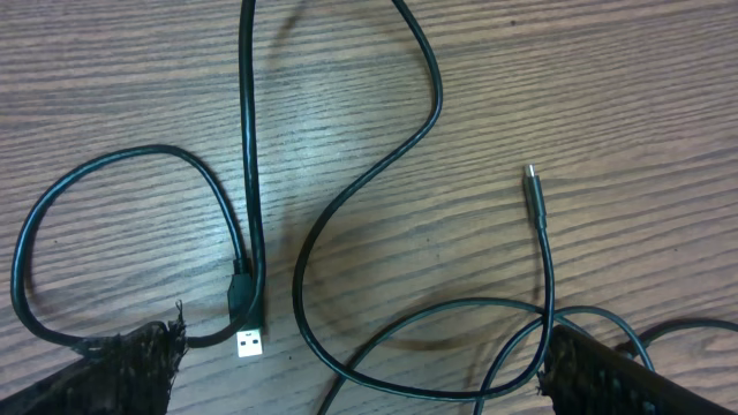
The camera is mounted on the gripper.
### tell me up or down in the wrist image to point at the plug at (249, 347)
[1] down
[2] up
1

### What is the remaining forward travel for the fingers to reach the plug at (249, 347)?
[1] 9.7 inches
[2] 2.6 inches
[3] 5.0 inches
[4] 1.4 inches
2

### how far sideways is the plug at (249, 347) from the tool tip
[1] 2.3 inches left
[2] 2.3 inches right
1

